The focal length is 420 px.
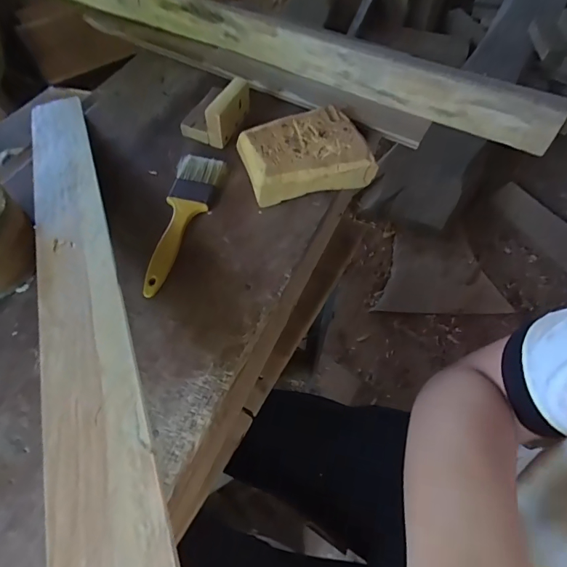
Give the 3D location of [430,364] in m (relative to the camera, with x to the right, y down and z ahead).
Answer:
(0.400, 0.220, 1.144)

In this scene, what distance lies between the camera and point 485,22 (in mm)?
1600

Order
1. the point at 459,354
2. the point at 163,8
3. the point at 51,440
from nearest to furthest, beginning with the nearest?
the point at 51,440
the point at 163,8
the point at 459,354

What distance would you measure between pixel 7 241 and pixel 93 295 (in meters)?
0.11

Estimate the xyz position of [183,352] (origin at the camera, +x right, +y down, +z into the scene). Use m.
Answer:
(-0.089, 0.061, 0.376)

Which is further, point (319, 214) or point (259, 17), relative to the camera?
point (259, 17)

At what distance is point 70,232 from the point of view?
1.255 feet

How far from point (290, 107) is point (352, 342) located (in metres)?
0.77

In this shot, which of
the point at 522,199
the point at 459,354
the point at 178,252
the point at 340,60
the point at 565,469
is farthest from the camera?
the point at 522,199

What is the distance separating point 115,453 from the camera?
25.0cm

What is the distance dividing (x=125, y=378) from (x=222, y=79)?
17.45 inches

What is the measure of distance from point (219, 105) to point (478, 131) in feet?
1.00

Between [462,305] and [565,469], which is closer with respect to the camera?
[565,469]

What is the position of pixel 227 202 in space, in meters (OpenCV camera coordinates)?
(-0.061, -0.089, 0.461)

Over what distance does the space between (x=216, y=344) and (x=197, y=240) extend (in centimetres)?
12.1

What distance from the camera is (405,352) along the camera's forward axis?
45.63 inches

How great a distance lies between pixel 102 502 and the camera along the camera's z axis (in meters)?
0.23

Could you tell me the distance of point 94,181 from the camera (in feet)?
1.46

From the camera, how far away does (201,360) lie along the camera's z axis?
14.69 inches

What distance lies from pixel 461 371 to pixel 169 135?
0.42 m

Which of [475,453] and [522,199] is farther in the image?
[522,199]

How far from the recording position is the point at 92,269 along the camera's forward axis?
13.75 inches

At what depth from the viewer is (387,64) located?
505mm
